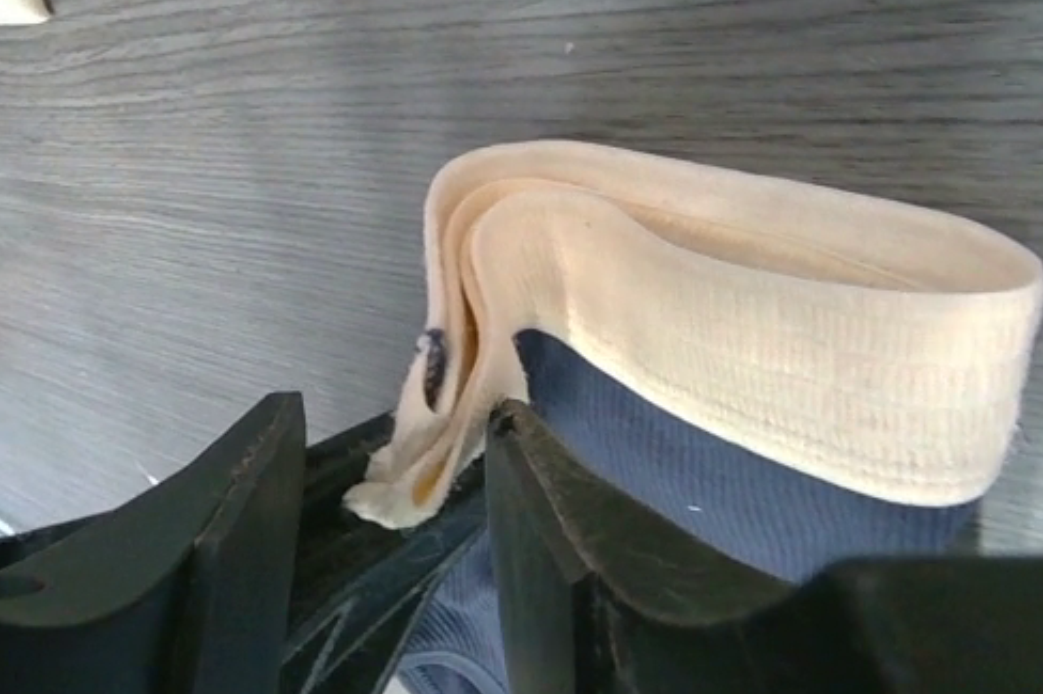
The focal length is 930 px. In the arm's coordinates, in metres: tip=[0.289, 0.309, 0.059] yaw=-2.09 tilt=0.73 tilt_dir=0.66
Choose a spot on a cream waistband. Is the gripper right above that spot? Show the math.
Cream waistband: at (774, 312)
Where the gripper would land: (389, 413)
Offset right in the picture ≈ 0.048 m
Offset up in the picture ≈ 0.027 m
Picture right, in the arm's axes = (cos(yaw), sin(yaw)) = (cos(-2.09), sin(-2.09)) = (-0.496, -0.868)
Picture up, in the arm's axes = (-sin(yaw), cos(yaw)) = (0.868, -0.496)
Move = offset right · picture right + offset up · picture up = 0.048 · (-0.496, -0.868) + 0.027 · (0.868, -0.496) = (0.000, -0.055) m
Goal = tip + move = (0.289, 0.309) + (0.000, -0.055) = (0.289, 0.254) m
Distance to move = √(0.000² + (-0.055)²) = 0.055 m
Lined up (within 0.02 m)? 0.055 ≥ 0.02, so no
